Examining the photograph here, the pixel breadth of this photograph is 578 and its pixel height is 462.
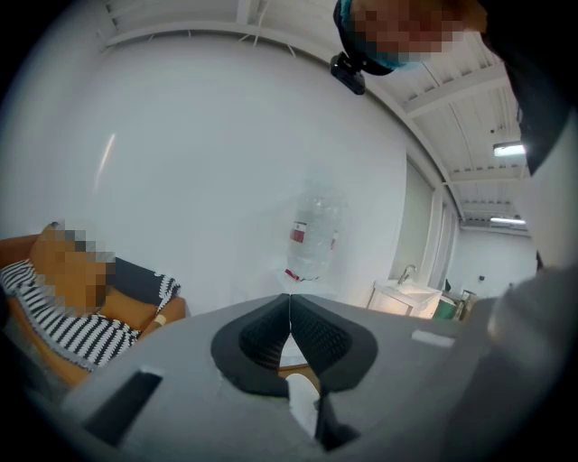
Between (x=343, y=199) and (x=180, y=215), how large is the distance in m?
0.918

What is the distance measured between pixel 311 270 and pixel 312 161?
2.312 feet

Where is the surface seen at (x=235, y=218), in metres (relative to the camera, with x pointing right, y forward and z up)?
(-0.311, 0.754, 0.055)

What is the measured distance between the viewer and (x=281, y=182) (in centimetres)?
82.2

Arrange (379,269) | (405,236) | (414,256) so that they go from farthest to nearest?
(414,256) > (405,236) > (379,269)

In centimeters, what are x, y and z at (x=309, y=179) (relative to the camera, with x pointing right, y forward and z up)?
(13.5, 87.9, 33.1)

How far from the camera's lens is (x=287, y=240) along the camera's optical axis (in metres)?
0.861

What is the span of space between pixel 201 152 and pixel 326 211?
0.789 meters

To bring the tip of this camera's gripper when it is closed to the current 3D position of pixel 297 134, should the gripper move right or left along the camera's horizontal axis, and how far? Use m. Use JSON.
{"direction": "right", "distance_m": 0.050}

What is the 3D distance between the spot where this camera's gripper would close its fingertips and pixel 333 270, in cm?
98.3

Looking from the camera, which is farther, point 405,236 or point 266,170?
point 405,236

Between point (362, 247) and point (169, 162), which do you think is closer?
point (169, 162)

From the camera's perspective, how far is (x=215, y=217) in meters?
0.718

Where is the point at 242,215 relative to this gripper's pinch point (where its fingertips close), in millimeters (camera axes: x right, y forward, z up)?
(-279, 655, 130)

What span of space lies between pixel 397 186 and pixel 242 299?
181.5 cm

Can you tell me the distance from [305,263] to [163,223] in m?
0.829

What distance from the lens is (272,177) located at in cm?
80.2

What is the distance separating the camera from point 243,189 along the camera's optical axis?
75.6 centimetres

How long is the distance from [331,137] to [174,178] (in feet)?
3.647

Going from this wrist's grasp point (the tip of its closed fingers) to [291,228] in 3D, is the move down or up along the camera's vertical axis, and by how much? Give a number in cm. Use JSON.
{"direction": "up", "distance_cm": 5.1}

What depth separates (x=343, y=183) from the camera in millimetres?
972

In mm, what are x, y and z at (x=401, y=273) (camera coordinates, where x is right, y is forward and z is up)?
(1660, 1627, -677)

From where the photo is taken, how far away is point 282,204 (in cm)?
83.3

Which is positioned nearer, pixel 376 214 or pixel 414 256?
pixel 376 214

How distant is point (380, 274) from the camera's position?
48.16 inches

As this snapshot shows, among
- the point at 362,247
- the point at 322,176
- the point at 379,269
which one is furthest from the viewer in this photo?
the point at 379,269

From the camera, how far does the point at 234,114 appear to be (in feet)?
2.266
